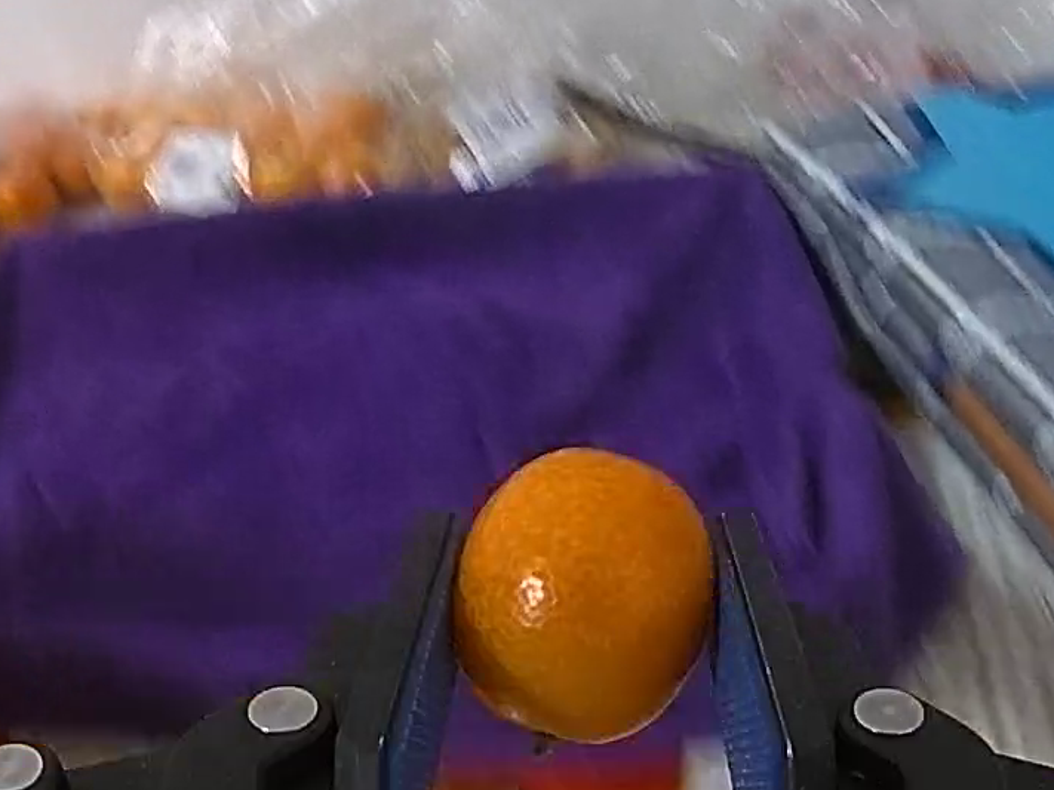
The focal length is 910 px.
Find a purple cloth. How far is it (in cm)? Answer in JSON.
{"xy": [168, 445], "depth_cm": 28.6}
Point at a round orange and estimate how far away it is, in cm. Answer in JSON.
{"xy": [587, 571], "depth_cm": 9.8}
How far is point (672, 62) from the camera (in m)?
0.401
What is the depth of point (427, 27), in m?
0.431
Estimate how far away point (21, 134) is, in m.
0.439
